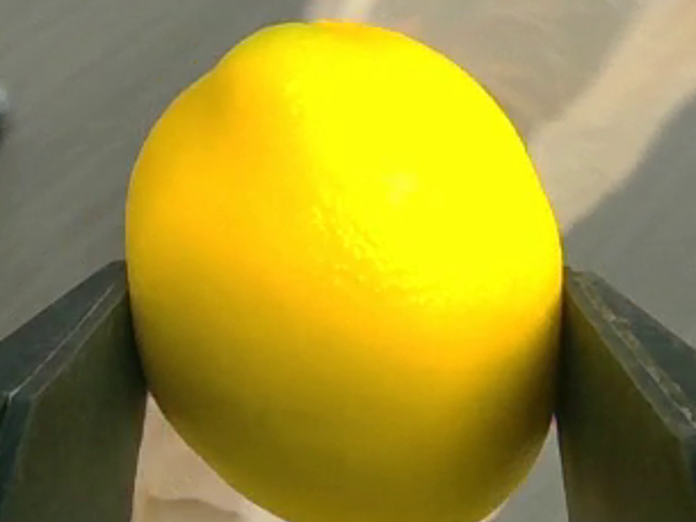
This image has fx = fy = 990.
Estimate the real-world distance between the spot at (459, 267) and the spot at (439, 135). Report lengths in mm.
17 mm

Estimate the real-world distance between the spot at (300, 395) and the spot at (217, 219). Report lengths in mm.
23 mm

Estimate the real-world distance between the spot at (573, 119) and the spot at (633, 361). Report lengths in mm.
250 mm

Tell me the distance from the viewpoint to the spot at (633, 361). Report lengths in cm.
10.3 cm

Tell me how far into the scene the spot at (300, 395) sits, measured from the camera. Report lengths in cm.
11.9 cm

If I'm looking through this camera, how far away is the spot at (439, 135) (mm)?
120 mm

